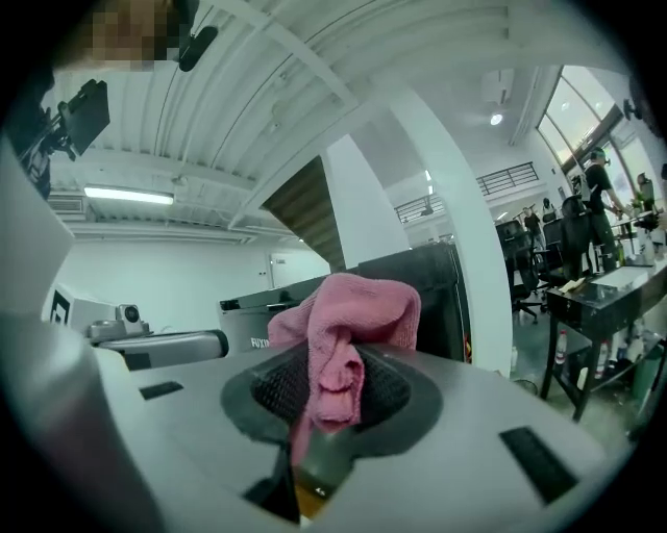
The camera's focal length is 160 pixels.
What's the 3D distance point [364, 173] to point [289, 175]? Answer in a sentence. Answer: Taking depth into account, point [364, 173] and point [289, 175] are 1.38 m apart.
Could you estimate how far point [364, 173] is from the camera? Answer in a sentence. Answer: In this image, the depth of point [364, 173] is roughly 2.51 m.
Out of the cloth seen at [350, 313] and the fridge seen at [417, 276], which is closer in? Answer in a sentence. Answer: Of the cloth seen at [350, 313] and the fridge seen at [417, 276], nearest the camera position is the cloth.
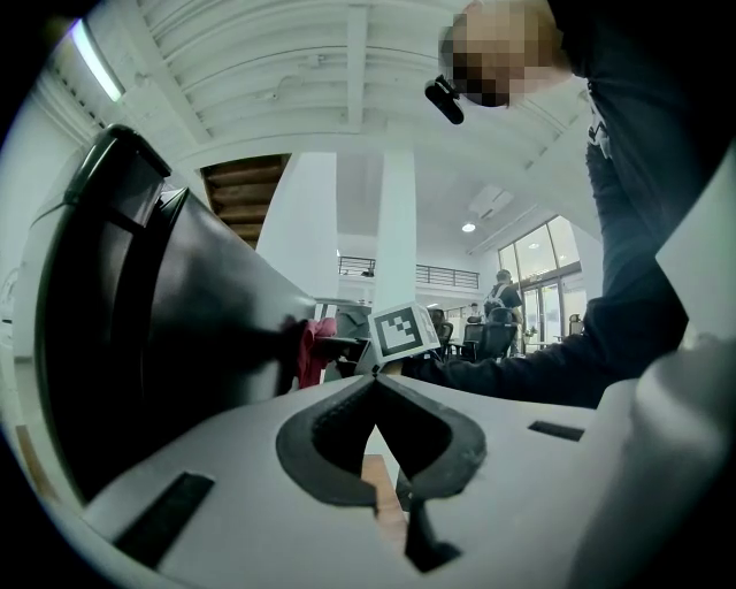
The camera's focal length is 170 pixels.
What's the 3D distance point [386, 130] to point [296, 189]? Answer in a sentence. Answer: Taking depth into account, point [386, 130] and point [296, 189] are 0.96 m apart.
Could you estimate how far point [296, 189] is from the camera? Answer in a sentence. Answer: In this image, the depth of point [296, 189] is roughly 1.40 m.
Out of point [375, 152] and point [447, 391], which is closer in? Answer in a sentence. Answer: Of point [375, 152] and point [447, 391], nearest the camera position is point [447, 391].
